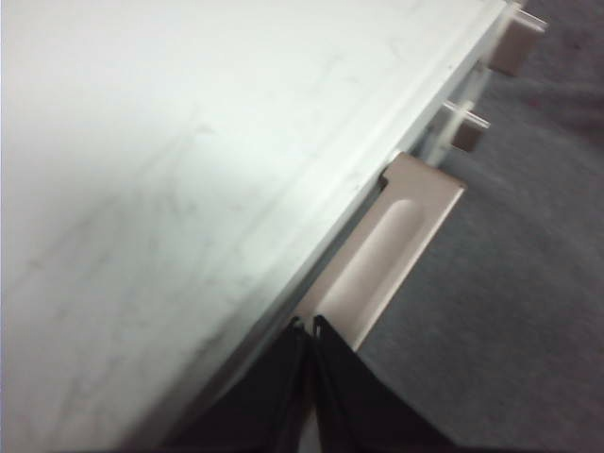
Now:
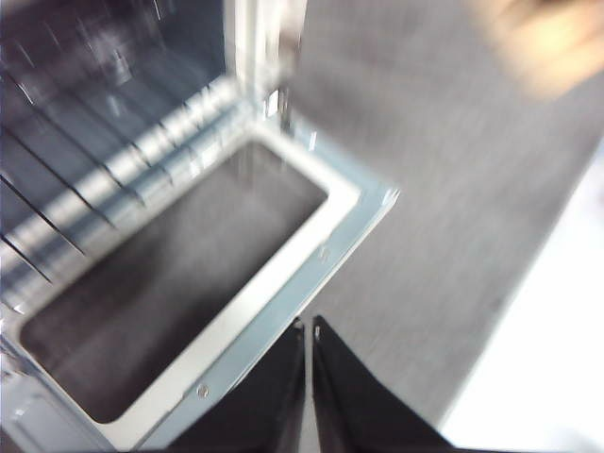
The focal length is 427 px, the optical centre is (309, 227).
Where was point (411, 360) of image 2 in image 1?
out of view
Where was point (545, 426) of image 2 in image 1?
out of view
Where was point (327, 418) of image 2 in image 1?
on the gripper
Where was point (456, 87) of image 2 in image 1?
out of view
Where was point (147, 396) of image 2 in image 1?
out of view
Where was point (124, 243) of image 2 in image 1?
hidden
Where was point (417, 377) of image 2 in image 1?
out of view
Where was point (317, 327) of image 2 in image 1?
on the gripper
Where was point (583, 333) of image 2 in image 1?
out of view
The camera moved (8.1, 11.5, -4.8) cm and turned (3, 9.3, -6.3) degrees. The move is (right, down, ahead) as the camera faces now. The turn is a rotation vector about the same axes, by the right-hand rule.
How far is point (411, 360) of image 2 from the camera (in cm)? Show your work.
In image 1: out of view, so can't triangulate
Depth ≈ 32.8 cm
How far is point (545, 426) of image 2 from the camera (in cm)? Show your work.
In image 1: out of view, so can't triangulate
Depth ≈ 31.9 cm
